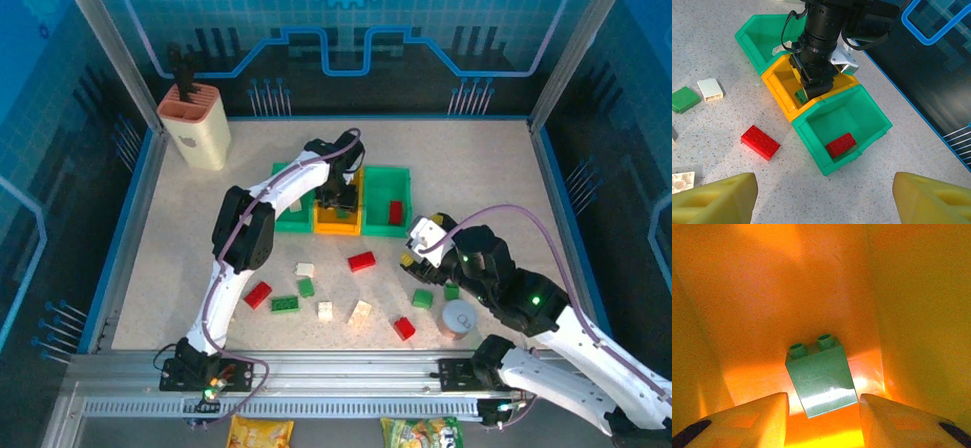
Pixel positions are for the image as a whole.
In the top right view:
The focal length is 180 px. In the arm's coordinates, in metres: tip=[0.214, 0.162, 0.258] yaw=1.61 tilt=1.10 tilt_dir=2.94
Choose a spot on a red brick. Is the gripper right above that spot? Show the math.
Red brick: pixel (840, 144)
Where the gripper would land: (757, 217)
Gap right in the picture ≈ 0.143 m
Gap up in the picture ≈ 0.140 m
Picture right, in the arm's axes = (cos(yaw), sin(yaw)) = (cos(1.61), sin(1.61)) = (-0.039, 0.999)
Picture up, in the arm's axes = (-sin(yaw), cos(yaw)) = (-0.999, -0.039)
Move = gap right × picture right + gap up × picture up = 0.143 × (-0.039, 0.999) + 0.140 × (-0.999, -0.039) = (-0.145, 0.137) m
New position = tip + move = (0.214, 0.162) + (-0.145, 0.137) = (0.069, 0.299) m
Distance to move = √((-0.145)² + 0.137²) = 0.199 m
Lined up (within 0.02 m)? 0.199 ≥ 0.02, so no
